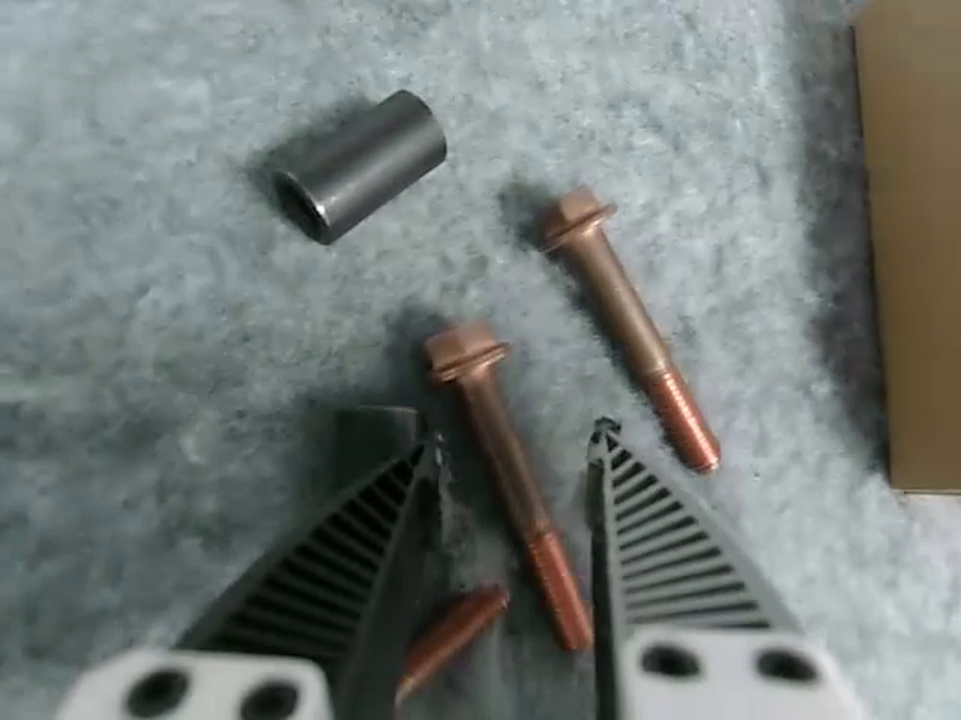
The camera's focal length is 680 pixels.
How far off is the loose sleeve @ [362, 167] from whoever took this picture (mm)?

around 137 millimeters

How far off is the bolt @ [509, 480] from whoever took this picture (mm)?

around 142 millimeters

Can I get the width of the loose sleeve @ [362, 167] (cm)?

around 1.9 centimeters

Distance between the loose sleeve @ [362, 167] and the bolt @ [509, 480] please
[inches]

around 2.8 inches

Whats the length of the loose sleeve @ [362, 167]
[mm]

around 37 millimeters

